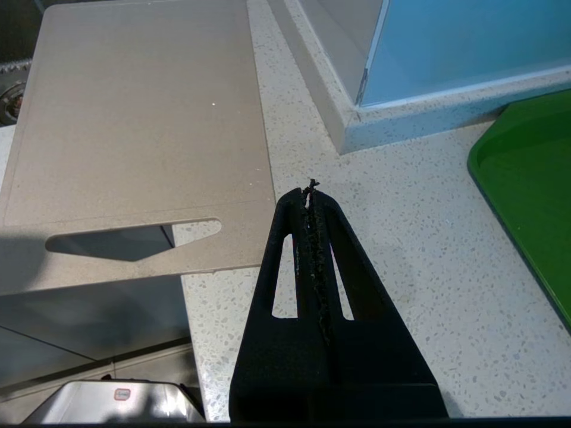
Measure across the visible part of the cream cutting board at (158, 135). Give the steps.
True size ≈ 25.8 cm
Endpoints: (10, 152), (264, 124)
Apparent size = √((264 - 10)² + (152 - 124)²) = 256 px
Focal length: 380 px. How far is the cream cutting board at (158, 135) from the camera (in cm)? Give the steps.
Depth = focal length × true size / apparent size = 380 × 25.8 / 256 = 38.3 cm
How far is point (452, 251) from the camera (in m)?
0.335
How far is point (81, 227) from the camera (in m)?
0.342
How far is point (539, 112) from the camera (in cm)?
37.4
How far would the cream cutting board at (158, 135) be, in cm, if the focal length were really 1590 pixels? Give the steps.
Depth = focal length × true size / apparent size = 1590 × 25.8 / 256 = 160.2 cm
